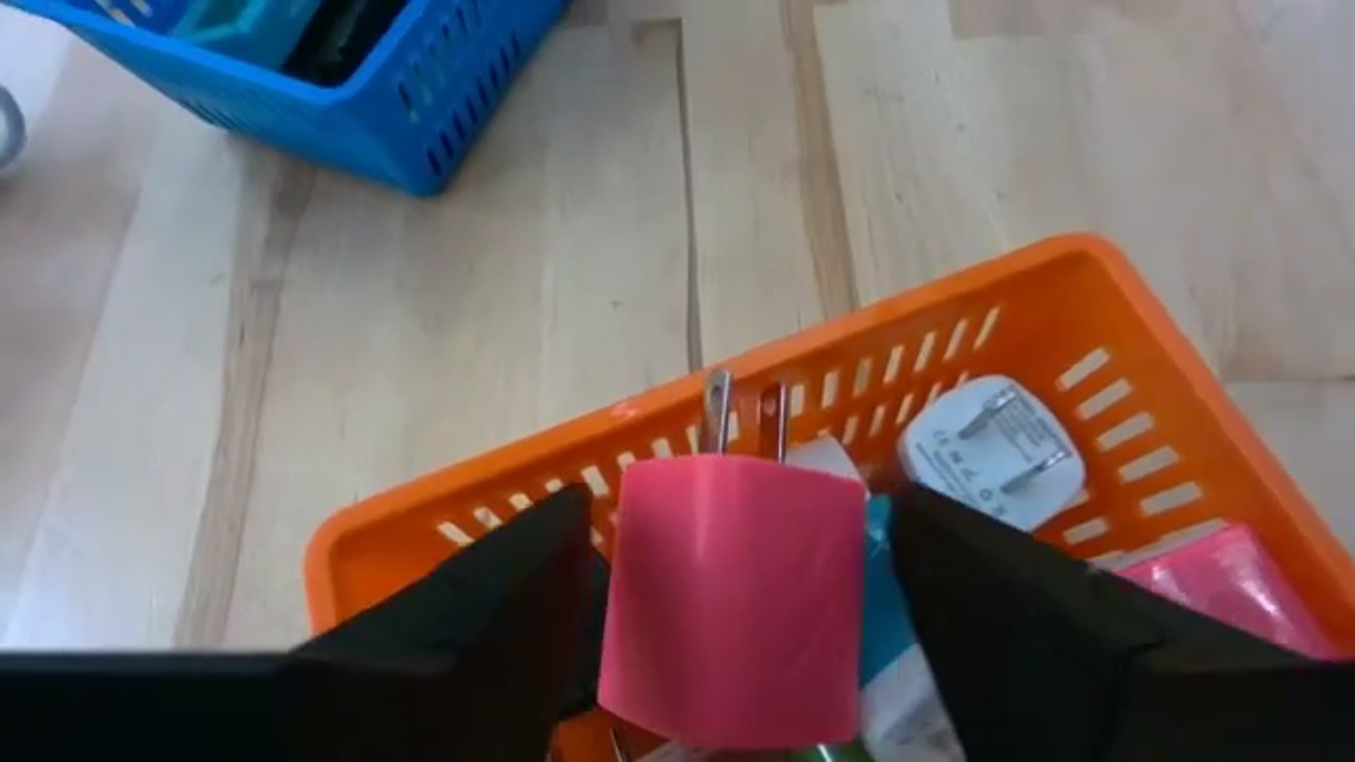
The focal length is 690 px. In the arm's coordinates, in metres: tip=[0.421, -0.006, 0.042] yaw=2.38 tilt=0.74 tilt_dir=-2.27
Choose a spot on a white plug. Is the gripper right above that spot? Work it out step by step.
White plug: pixel (979, 449)
Going straight down, the gripper lands at: (747, 507)
Offset right in the image ~ 0.044 m
Offset up in the image ~ 0.013 m
Image right, in the arm's axes = (cos(yaw), sin(yaw)) = (cos(2.38), sin(2.38)) = (-0.724, 0.690)
Image up, in the arm's axes = (-sin(yaw), cos(yaw)) = (-0.690, -0.724)
Move = offset right * image right + offset up * image up = 0.044 * (-0.724, 0.690) + 0.013 * (-0.690, -0.724) = (-0.041, 0.021) m
Target = tip + move = (0.421, -0.006) + (-0.041, 0.021) = (0.380, 0.015) m
Distance to move = sqrt((-0.041)**2 + 0.021**2) = 0.046 m
Lined up (within 0.02 m)? 0.046 >= 0.02, so no
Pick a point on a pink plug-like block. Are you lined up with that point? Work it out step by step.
Pink plug-like block: pixel (733, 597)
Going straight down, the gripper lands at: (747, 507)
Offset right in the image ~ -0.003 m
Offset up in the image ~ -0.015 m
Image right, in the arm's axes = (cos(yaw), sin(yaw)) = (cos(2.38), sin(2.38)) = (-0.724, 0.690)
Image up, in the arm's axes = (-sin(yaw), cos(yaw)) = (-0.690, -0.724)
Move = offset right * image right + offset up * image up = -0.003 * (-0.724, 0.690) + (-0.015) * (-0.690, -0.724) = (0.013, 0.009) m
Target = tip + move = (0.421, -0.006) + (0.013, 0.009) = (0.434, 0.003) m
Distance to move = sqrt(0.013**2 + 0.009**2) = 0.016 m
Lined up (within 0.02 m)? 0.016 < 0.02, so yes
